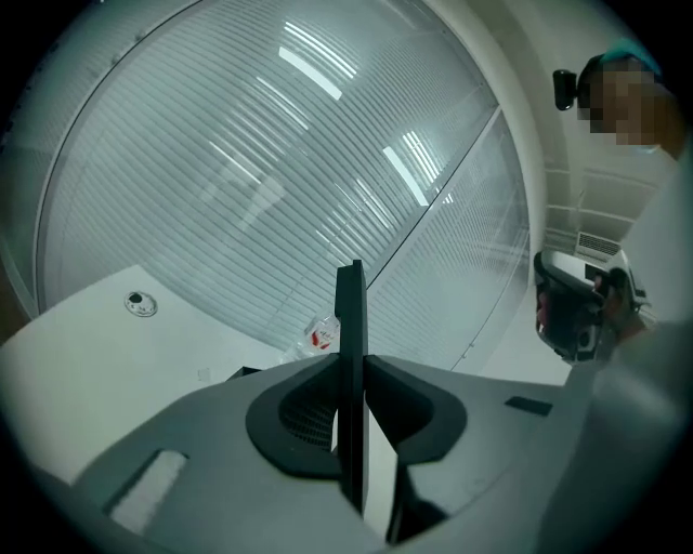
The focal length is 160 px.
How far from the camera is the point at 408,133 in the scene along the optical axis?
0.384m

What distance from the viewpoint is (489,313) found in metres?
1.019

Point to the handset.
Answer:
(565, 312)

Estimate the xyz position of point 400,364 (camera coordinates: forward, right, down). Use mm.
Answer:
(82, 29, 49)

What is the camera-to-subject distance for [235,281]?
0.363 m

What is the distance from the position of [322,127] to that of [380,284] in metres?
0.449

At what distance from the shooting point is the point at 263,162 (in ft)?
0.973

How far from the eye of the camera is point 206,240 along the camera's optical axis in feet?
0.999

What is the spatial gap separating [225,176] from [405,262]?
1.816 feet

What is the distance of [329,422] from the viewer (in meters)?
0.082

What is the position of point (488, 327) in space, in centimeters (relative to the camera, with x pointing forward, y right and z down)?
(109.1, 118.9, 42.8)

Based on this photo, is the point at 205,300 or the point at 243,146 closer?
the point at 243,146

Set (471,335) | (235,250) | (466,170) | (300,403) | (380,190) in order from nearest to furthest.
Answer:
(300,403) < (235,250) < (380,190) < (466,170) < (471,335)

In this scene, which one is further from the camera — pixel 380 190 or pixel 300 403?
pixel 380 190

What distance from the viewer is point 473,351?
3.550ft

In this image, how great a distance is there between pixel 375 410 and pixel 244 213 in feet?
1.352

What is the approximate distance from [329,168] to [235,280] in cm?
36.3

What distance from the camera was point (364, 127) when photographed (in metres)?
0.339
